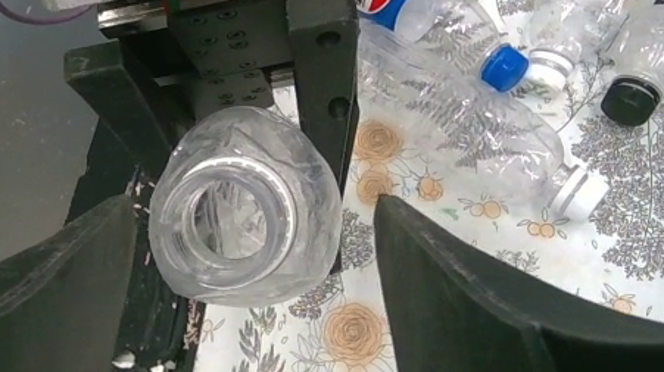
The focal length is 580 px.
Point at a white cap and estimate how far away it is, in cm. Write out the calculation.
Pixel: (585, 190)
Edges: (566, 216), (595, 173)
Apparent size = √((595 - 566)² + (216 - 173)²) = 52 px
True size ≈ 3.1 cm
Depth = focal length · true size / apparent size = 580 · 3.1 / 52 = 34.6 cm
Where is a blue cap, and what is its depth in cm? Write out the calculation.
Pixel: (505, 68)
Edges: (493, 86), (517, 50)
Apparent size = √((517 - 493)² + (86 - 50)²) = 43 px
True size ≈ 2.9 cm
Depth = focal length · true size / apparent size = 580 · 2.9 / 43 = 39.1 cm
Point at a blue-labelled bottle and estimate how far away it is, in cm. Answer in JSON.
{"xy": [424, 11], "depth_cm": 43.3}
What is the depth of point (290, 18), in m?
0.18
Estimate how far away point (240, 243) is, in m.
0.15
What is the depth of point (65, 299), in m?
0.10
